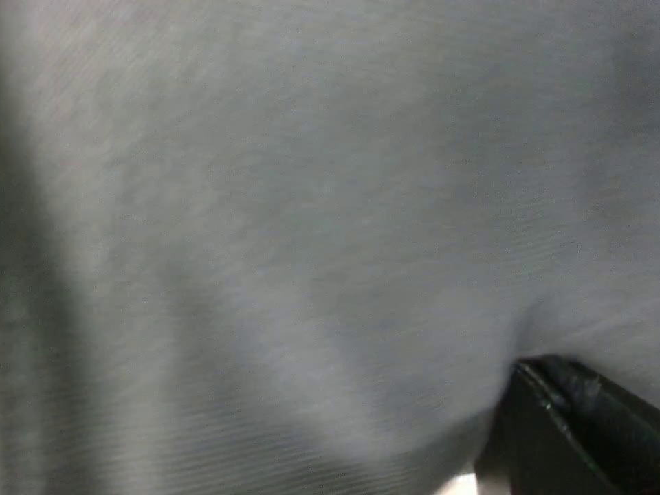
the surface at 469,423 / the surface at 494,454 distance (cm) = 0.6
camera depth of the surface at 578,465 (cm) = 8.5
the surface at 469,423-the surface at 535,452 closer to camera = surface at 535,452
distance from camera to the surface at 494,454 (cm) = 10.7
